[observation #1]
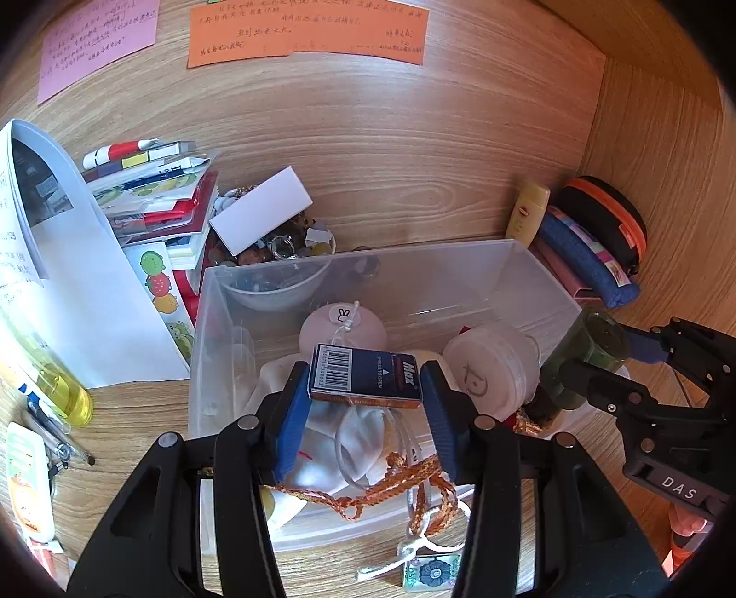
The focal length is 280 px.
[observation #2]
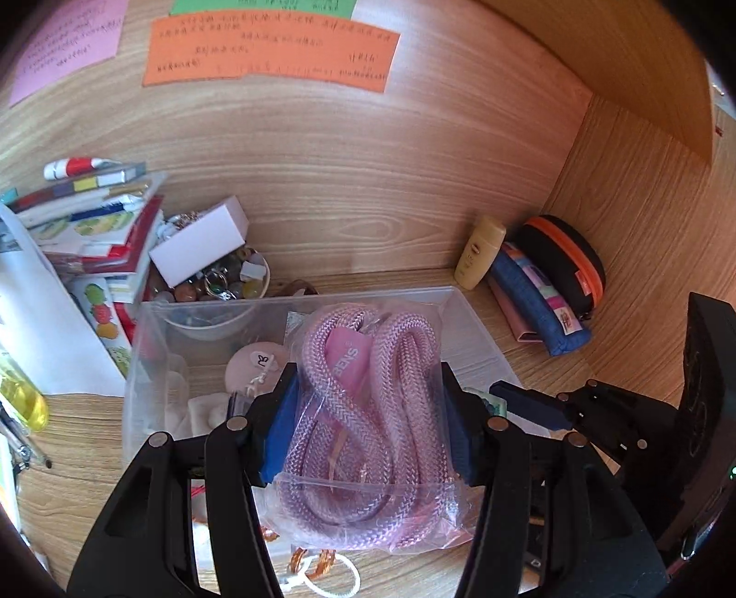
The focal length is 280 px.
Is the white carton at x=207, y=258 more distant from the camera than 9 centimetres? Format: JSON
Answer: {"answer": true}
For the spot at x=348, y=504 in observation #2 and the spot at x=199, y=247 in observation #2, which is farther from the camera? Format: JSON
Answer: {"answer": "spot at x=199, y=247 in observation #2"}
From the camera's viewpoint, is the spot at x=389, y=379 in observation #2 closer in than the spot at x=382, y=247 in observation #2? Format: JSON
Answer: {"answer": true}
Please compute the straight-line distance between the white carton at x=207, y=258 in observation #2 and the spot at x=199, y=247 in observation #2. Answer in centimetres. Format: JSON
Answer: {"answer_cm": 1.0}
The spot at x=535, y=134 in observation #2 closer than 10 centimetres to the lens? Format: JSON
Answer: {"answer": false}
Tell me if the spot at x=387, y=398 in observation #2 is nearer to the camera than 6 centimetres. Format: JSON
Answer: {"answer": false}
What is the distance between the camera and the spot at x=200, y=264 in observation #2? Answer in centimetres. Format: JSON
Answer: {"answer_cm": 18.0}
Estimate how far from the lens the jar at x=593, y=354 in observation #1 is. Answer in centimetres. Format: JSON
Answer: {"answer_cm": 10.9}
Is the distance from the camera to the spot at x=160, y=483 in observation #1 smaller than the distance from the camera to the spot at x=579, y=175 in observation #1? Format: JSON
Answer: {"answer": true}
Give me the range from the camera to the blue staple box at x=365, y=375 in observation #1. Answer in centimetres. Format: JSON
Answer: {"answer_cm": 11.8}
